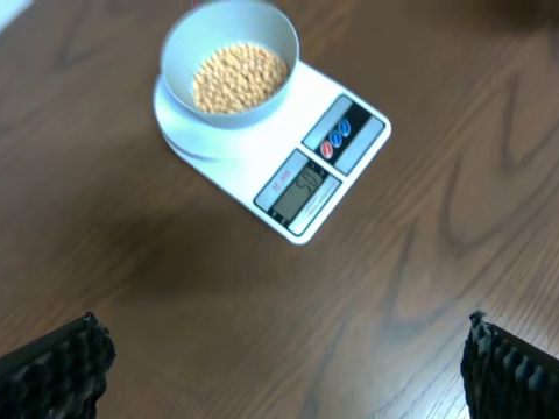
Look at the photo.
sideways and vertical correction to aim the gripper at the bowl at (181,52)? 9.9 cm left, 5.0 cm up
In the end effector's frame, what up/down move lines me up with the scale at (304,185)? 6.3 cm down
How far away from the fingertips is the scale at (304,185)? 26.4 cm
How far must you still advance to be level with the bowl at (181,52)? 30.2 cm
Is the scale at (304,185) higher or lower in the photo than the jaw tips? higher
